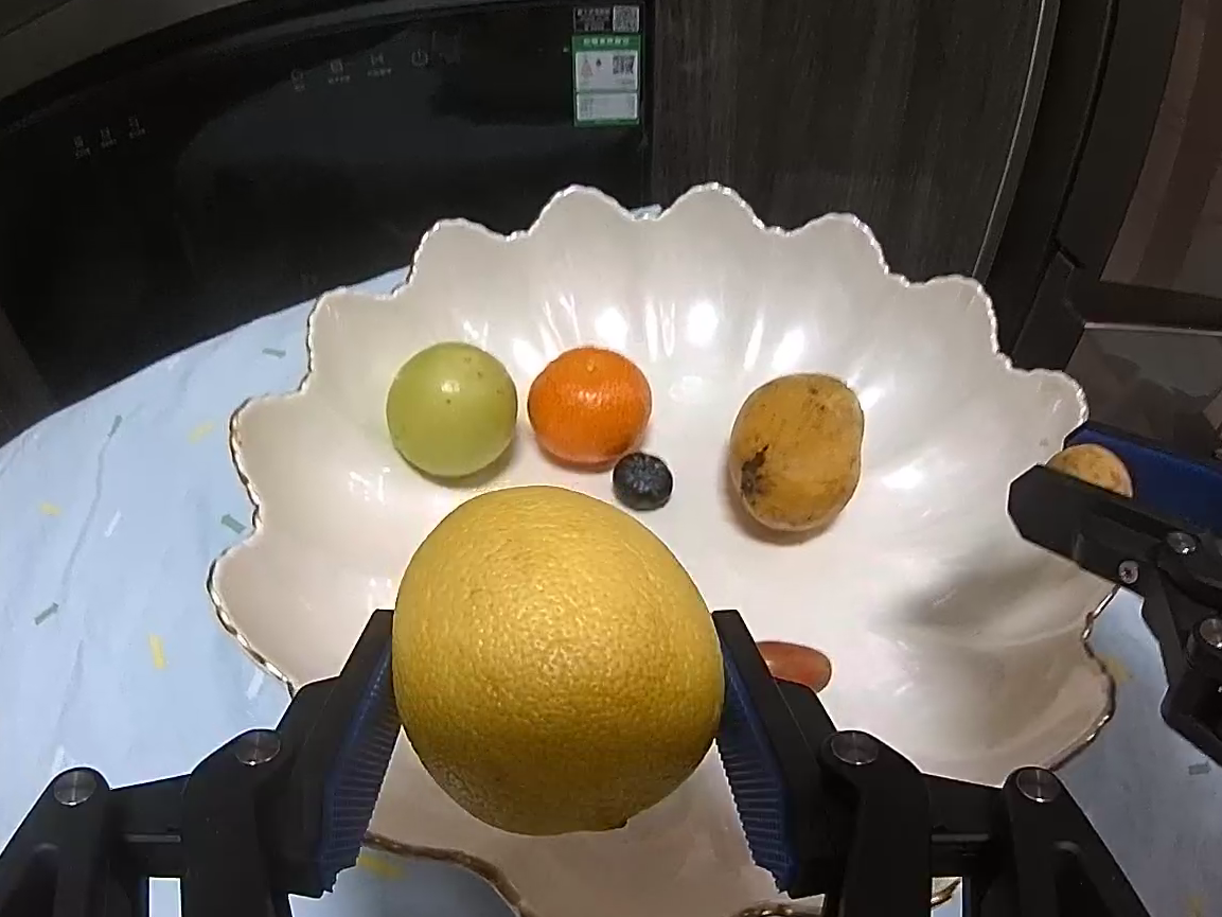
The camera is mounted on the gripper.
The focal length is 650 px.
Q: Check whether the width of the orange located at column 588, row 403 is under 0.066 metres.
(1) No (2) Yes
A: (2) Yes
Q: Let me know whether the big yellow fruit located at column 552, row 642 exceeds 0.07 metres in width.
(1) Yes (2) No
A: (2) No
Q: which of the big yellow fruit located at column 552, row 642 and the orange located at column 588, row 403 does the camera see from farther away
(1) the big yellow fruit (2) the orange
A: (2) the orange
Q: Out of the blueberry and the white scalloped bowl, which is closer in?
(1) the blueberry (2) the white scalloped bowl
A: (2) the white scalloped bowl
